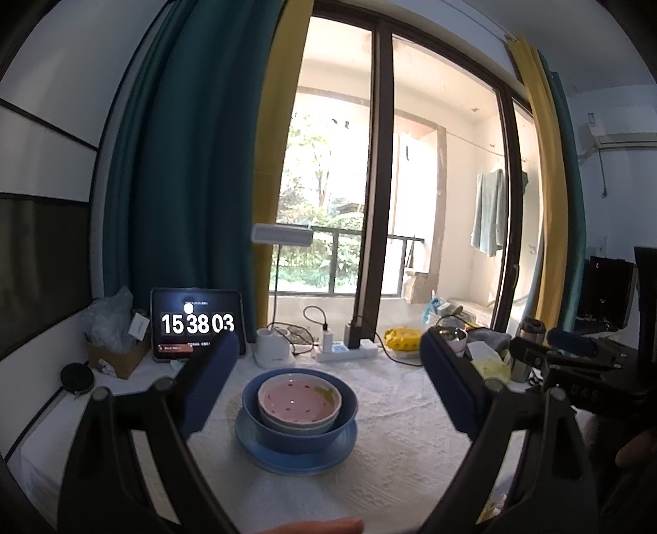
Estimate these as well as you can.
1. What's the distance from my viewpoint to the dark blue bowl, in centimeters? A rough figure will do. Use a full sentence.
The dark blue bowl appears at a camera distance of 33 centimeters.
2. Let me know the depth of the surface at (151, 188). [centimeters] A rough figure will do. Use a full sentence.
Judging by eye, the surface at (151, 188) is 51 centimeters from the camera.
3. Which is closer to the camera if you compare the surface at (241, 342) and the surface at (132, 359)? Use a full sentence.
From the camera's viewpoint, the closer of the surface at (241, 342) and the surface at (132, 359) is the surface at (132, 359).
